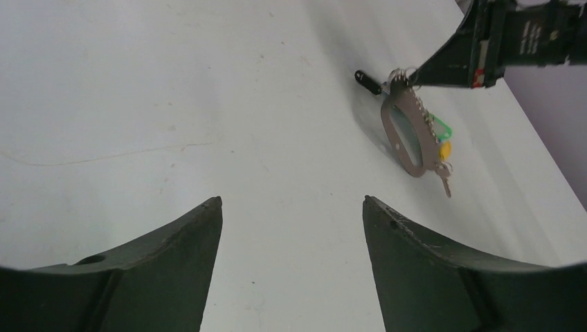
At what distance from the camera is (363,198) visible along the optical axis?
1.156 ft

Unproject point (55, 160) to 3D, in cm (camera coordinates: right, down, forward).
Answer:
(-18.7, -0.4, 23.0)

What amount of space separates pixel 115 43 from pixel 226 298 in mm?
267

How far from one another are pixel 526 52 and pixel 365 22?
0.942ft

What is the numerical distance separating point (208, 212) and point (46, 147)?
7.66 inches

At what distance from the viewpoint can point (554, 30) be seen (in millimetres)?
282

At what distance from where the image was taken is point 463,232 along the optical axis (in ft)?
1.336

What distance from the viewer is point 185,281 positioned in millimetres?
99

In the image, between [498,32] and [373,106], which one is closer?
[498,32]

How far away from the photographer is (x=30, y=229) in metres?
0.206

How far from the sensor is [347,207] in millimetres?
337

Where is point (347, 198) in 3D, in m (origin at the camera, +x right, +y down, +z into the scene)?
(0.059, 0.037, 0.342)

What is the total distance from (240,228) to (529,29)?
34.1 cm

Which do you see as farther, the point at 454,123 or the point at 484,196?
the point at 454,123

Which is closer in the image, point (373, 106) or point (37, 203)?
point (37, 203)

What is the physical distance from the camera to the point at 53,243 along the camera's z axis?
209mm

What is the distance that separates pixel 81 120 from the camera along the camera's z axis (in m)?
0.250
